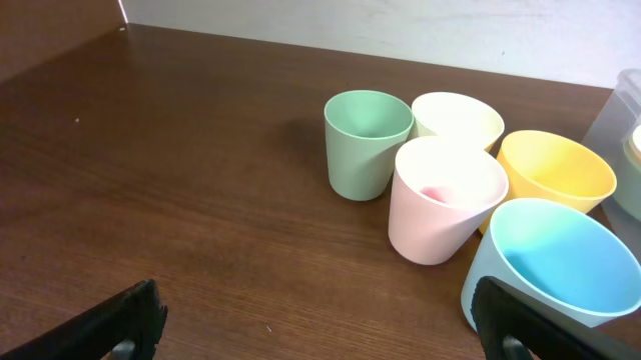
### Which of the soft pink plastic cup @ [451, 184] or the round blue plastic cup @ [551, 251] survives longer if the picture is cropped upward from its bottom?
the soft pink plastic cup

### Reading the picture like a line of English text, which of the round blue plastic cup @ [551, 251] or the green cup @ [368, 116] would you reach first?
the green cup

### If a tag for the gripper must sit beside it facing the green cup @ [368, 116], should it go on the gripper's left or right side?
right

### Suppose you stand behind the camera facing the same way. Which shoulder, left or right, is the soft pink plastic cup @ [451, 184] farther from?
left

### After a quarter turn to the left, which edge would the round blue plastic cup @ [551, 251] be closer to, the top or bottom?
top

